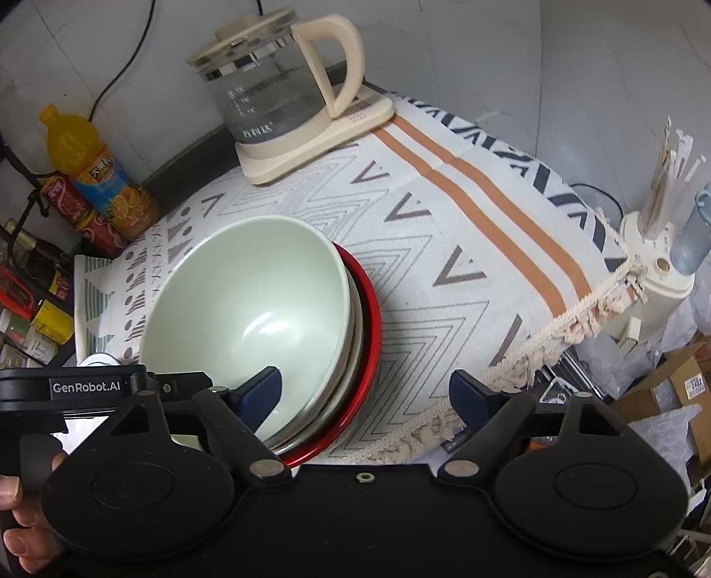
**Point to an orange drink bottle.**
[97, 173]

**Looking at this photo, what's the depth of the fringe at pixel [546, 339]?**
The fringe at pixel [546, 339] sits about 24 cm away.

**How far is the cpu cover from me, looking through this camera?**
I don't see any cpu cover in this image.

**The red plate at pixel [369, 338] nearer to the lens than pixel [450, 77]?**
yes

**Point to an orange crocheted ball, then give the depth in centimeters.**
No orange crocheted ball in view, so I can't say.

